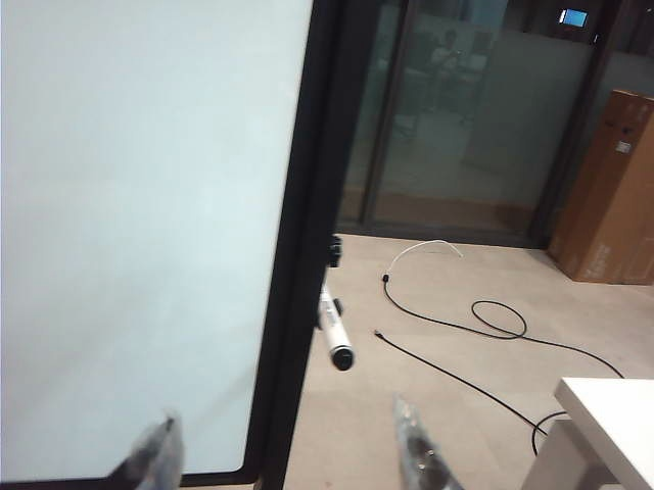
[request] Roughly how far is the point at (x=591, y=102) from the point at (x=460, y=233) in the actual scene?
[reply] 0.93 m.
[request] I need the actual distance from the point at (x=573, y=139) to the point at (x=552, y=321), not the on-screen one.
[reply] 1.02 m.
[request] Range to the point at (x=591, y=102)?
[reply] 2.39 m.
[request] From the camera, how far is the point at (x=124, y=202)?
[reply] 0.29 m.
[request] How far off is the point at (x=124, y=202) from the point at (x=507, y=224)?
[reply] 2.67 m.
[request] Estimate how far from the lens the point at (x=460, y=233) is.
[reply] 2.67 m.
